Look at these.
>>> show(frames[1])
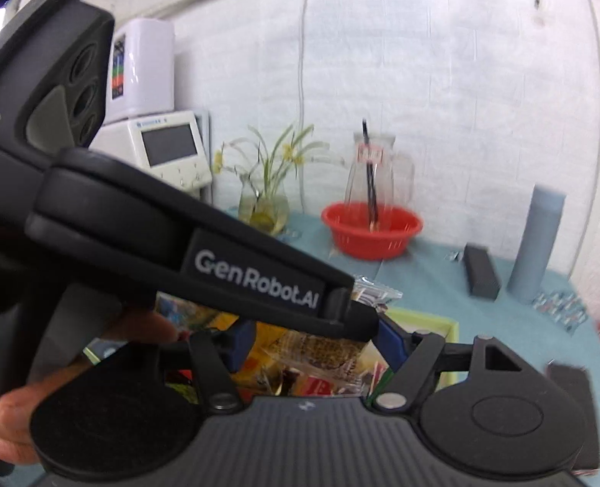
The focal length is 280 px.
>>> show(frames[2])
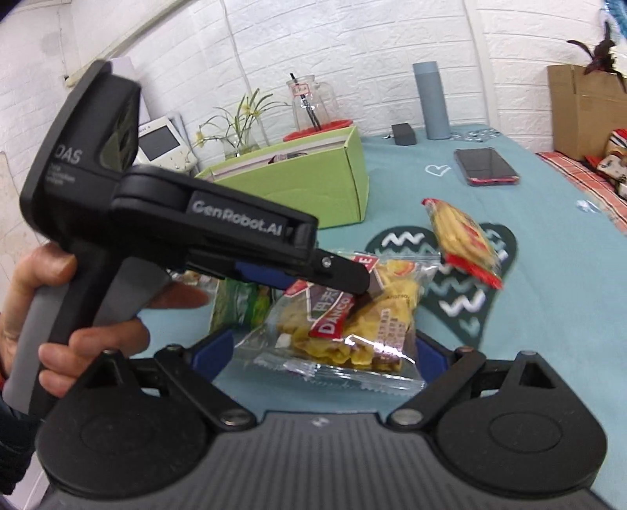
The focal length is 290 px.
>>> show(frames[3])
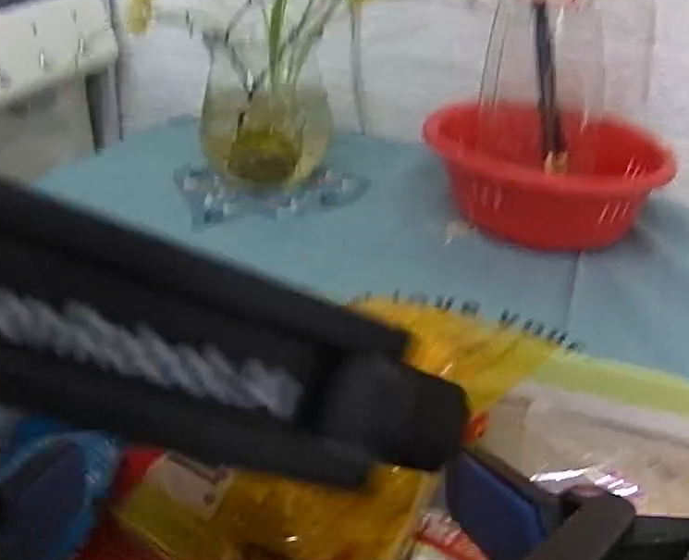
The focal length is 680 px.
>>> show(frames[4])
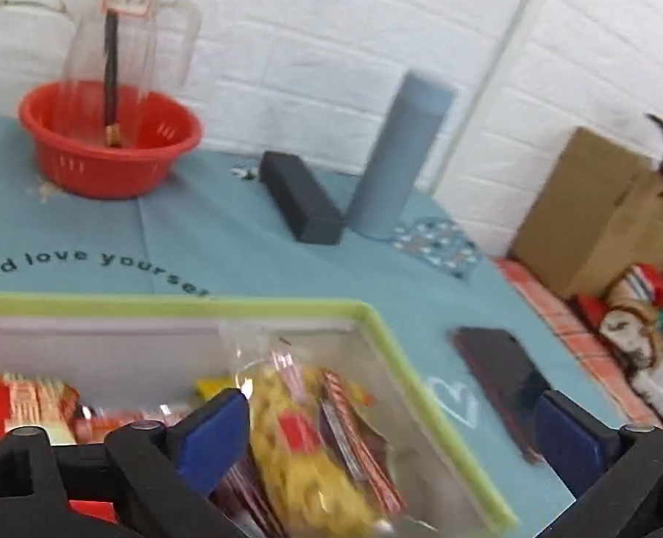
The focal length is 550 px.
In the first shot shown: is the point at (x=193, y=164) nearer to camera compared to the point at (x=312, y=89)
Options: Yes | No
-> No
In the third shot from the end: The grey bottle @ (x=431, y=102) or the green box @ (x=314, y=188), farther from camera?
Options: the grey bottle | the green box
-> the grey bottle
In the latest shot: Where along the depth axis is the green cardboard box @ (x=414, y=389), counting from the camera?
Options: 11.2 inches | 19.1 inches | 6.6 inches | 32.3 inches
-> 11.2 inches
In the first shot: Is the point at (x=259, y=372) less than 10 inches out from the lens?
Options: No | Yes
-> Yes
